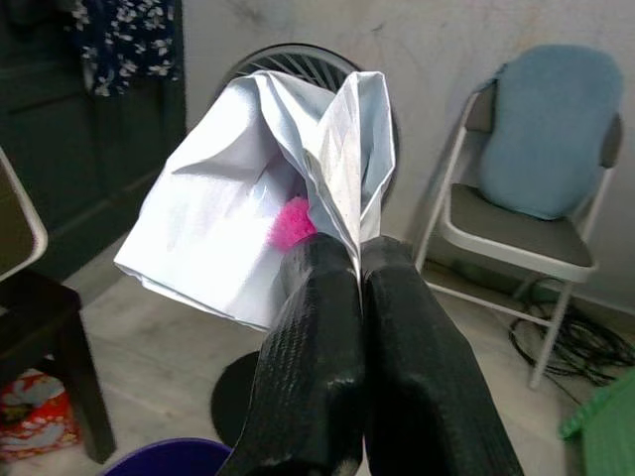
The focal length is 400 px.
* **straight-line distance the white wrapper at pixel (260, 212) to the point at (607, 404):** 42.1 in
* **straight-line distance the point at (591, 23) to the point at (582, 447):** 40.0 in
* **straight-line distance the point at (165, 426) to the point at (266, 280):** 35.9 in
* **straight-line distance the point at (265, 291) to the point at (466, 224):** 37.0 in
* **distant one of the point at (266, 280), the point at (466, 224):** the point at (466, 224)
* **the white wrapper at pixel (260, 212) depth estimate:** 4.5 in
* **camera depth of the point at (607, 404):** 34.5 in
* **the point at (265, 291) or the point at (591, 23) in front:** the point at (265, 291)
